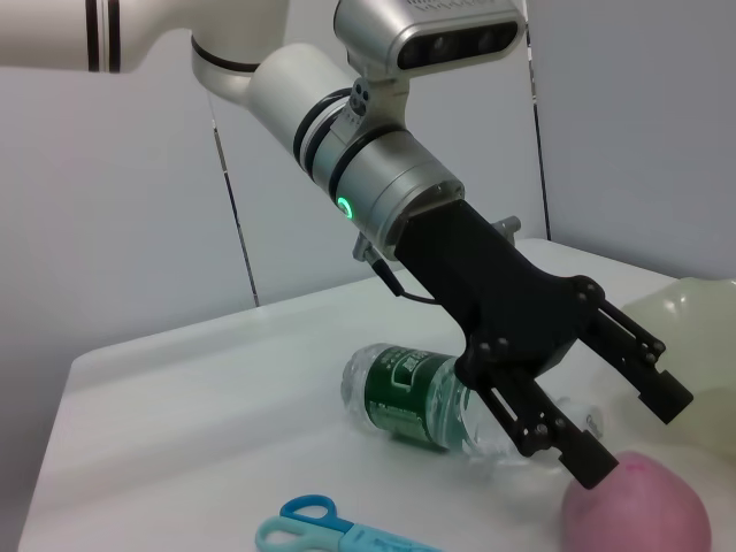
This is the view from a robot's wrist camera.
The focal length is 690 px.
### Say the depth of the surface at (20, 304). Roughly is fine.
79 centimetres.

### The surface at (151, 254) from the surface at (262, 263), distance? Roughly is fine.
13 centimetres or so.

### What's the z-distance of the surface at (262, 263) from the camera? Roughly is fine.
The depth is 85 centimetres.

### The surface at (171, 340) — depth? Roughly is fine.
Maybe 78 centimetres.

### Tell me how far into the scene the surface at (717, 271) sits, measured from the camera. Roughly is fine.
Looks like 66 centimetres.

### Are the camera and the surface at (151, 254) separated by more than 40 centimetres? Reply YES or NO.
YES

